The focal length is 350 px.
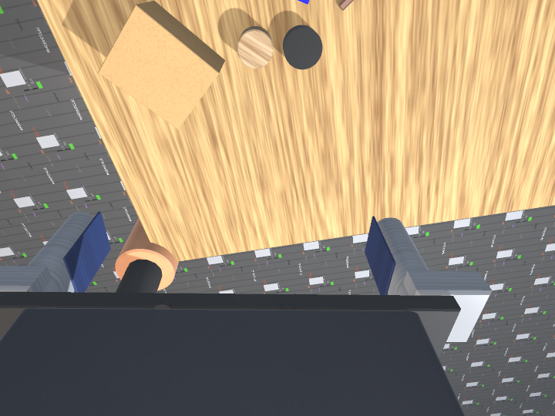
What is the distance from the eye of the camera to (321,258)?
172.5 centimetres

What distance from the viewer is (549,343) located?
2165 millimetres

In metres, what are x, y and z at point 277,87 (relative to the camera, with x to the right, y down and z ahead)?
(0.000, -0.144, 0.419)

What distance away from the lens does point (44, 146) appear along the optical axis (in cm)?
136.4

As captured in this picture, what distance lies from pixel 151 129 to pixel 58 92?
1.069m

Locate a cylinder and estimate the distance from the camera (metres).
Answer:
(255, 47), 0.365 metres

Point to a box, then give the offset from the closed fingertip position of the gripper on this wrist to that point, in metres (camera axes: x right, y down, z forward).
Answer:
[161, 63], offset (-0.096, -0.149, 0.195)

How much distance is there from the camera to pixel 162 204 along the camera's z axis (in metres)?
0.503

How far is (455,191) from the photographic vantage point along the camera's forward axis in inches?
19.99

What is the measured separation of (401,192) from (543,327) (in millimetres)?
2224

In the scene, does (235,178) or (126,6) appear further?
(235,178)

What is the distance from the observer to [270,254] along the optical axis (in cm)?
170.1

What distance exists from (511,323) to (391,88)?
218.9 cm

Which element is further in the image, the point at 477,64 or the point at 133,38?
the point at 477,64

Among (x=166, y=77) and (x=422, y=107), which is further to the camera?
(x=422, y=107)

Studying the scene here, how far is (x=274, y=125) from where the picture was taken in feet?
1.459

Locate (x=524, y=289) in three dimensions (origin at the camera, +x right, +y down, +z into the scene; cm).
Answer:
(132.9, 43.8, 189.3)

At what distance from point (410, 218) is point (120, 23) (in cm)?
45.3

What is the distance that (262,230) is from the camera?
0.535 metres
